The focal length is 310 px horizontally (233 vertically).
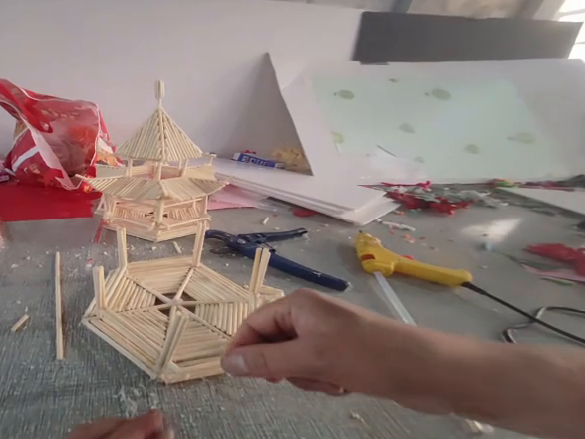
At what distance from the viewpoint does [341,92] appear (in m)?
1.096

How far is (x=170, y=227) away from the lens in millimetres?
443

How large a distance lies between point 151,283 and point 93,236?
160 mm

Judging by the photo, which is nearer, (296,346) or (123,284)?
(296,346)

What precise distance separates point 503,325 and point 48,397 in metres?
0.476

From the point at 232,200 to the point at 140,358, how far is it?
48.9cm

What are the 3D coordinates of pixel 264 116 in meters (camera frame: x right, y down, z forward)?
(-0.075, -0.431, 1.060)

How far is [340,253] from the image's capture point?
0.568 m

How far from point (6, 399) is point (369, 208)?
71.1 centimetres

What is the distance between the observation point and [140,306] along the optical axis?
12.05 inches

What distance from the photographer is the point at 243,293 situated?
379mm

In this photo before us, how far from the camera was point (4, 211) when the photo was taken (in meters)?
0.406

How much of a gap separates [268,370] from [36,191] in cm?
59.8

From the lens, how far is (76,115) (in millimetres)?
594

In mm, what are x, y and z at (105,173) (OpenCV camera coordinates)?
(-287, -102, 458)

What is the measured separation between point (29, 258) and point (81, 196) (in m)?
0.256

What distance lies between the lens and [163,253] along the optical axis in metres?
0.427

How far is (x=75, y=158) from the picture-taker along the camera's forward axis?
1.872ft

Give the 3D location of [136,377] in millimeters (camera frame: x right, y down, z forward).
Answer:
(-118, 175, 243)
